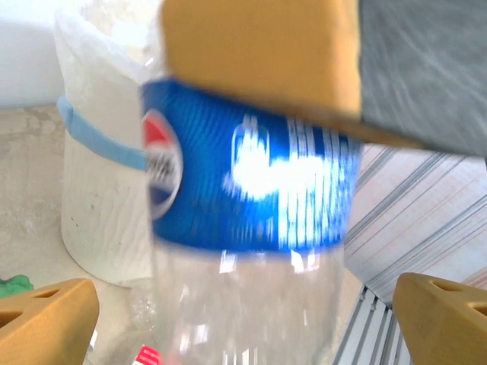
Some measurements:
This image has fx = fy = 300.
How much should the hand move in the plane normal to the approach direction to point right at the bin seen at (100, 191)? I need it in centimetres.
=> Move the gripper 14.2 cm to the left and 6.7 cm down.
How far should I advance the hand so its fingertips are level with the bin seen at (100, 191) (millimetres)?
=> It's 189 mm.
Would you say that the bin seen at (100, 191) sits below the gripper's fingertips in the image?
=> No.
